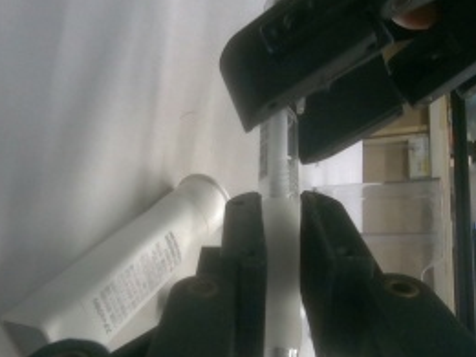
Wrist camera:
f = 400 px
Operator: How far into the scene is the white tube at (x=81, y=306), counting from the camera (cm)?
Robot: Close to 10.7cm.
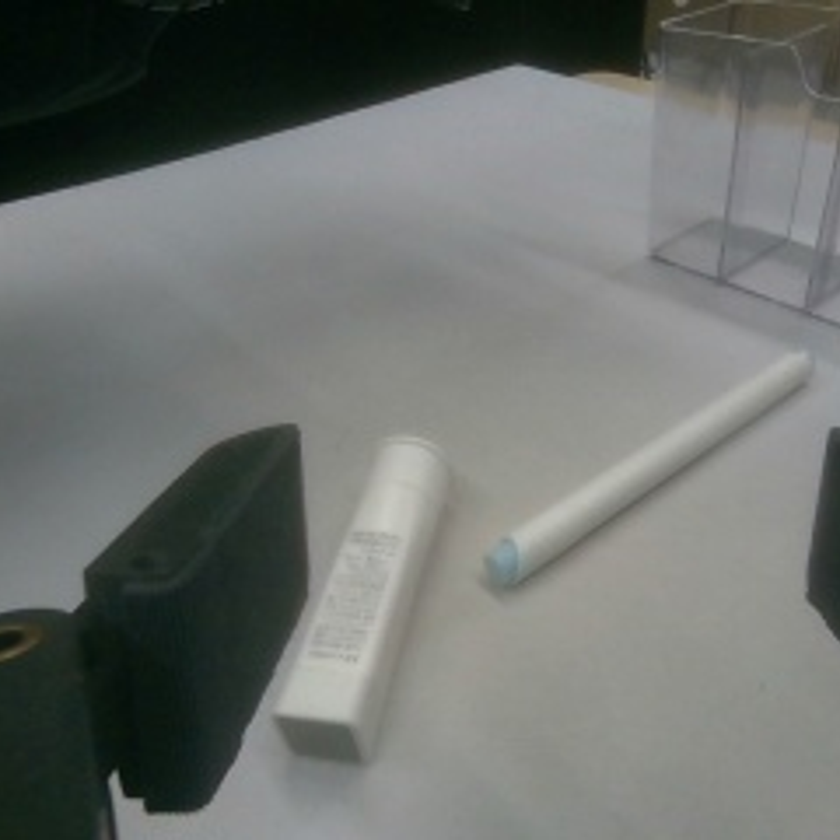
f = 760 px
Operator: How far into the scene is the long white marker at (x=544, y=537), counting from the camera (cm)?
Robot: Close to 21.2cm.
